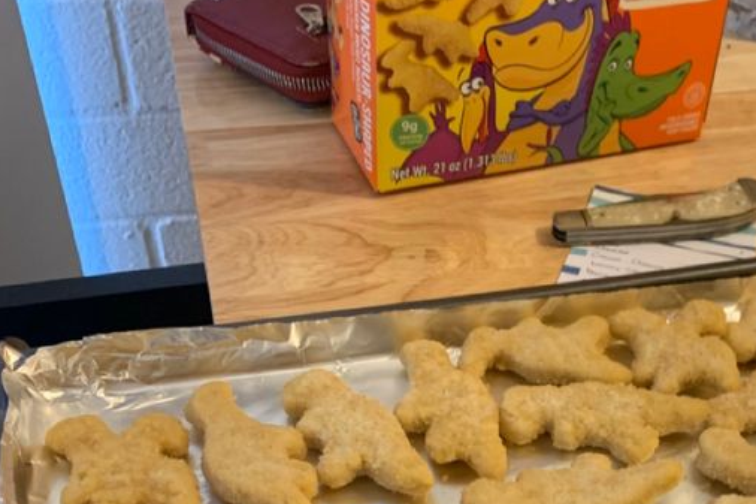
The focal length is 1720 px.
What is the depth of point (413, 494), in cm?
72.3
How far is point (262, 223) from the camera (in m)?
0.84
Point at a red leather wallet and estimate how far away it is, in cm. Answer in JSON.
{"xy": [269, 33], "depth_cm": 90.5}
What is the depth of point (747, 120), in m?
0.96
